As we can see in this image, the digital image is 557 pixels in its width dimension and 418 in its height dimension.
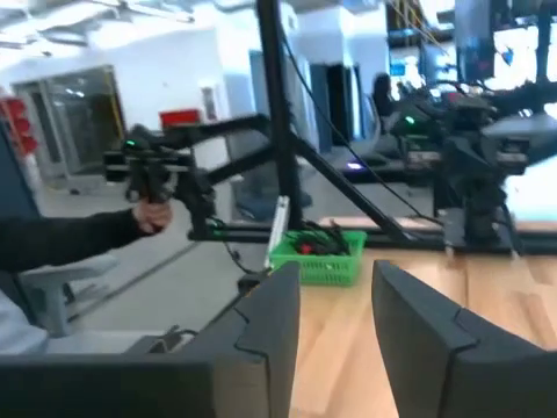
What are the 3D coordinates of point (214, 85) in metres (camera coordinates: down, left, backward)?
(-1.595, 0.819, -4.916)

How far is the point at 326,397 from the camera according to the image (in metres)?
0.387

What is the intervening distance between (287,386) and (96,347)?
2.794 feet

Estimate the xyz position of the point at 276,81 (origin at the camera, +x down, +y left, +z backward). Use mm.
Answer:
(-239, 2, -709)

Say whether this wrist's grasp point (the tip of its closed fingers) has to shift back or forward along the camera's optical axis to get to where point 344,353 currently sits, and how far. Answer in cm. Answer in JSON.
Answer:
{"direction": "forward", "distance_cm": 34.2}

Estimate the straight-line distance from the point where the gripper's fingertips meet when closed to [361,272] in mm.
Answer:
560

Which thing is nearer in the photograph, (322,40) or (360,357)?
(360,357)

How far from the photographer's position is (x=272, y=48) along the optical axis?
69.2 cm

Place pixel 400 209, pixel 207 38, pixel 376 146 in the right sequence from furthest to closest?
pixel 207 38 > pixel 376 146 > pixel 400 209

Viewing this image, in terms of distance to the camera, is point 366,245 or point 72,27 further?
point 72,27

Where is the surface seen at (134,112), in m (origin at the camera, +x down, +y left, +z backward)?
(-1.284, 1.901, -5.108)

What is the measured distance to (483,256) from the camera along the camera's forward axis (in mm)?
638

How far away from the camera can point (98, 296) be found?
2.640 meters

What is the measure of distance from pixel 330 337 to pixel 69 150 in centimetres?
574.2

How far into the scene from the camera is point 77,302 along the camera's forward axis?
2610mm

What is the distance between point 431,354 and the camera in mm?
67

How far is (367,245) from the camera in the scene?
0.740 m

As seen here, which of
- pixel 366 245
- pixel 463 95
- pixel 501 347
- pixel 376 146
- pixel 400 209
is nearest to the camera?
pixel 501 347

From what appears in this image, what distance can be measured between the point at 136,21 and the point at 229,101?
58.19 inches

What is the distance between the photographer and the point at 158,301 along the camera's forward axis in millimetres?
2449

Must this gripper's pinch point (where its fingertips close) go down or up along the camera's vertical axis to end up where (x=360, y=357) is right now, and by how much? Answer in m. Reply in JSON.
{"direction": "down", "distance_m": 0.157}

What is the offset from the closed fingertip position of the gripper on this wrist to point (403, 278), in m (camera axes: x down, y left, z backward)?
(-0.002, -0.012, 0.019)

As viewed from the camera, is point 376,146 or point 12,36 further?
point 12,36

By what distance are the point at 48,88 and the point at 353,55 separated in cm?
403.0

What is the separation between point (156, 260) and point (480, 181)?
112.91 inches

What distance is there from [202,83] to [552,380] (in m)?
5.250

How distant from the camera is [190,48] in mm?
4800
